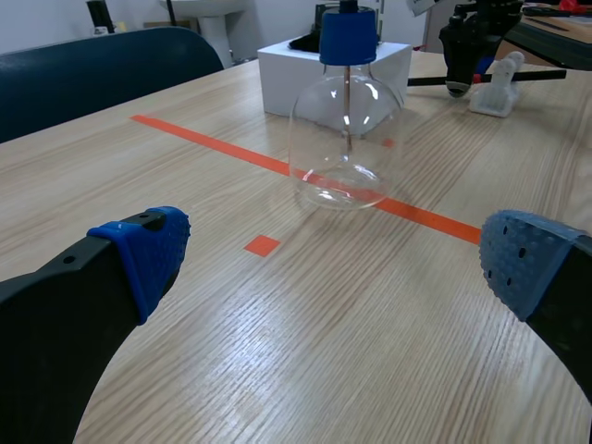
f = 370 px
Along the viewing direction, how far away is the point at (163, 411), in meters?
0.175 meters.

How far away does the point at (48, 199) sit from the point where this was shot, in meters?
0.333 meters.

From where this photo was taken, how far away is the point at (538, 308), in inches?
3.4 inches.

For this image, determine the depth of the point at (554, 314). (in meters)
0.082 meters.

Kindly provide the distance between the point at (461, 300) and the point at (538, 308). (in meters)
0.148 meters.

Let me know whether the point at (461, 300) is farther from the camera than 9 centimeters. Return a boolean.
True

